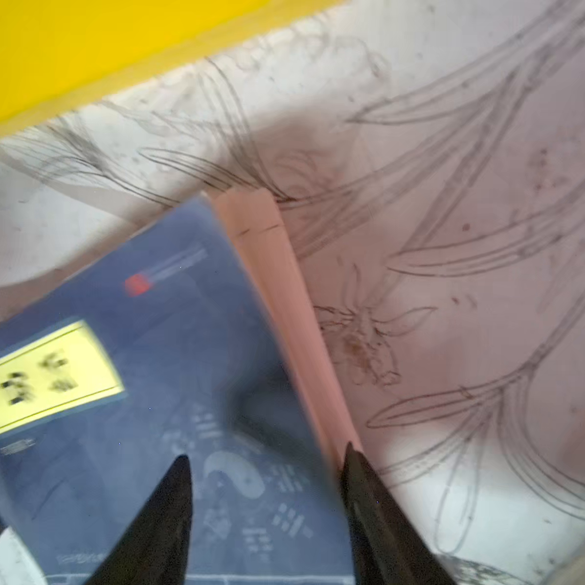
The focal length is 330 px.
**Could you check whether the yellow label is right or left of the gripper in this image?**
left

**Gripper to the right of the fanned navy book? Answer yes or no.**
yes

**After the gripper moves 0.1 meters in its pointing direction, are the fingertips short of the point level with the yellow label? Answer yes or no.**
no

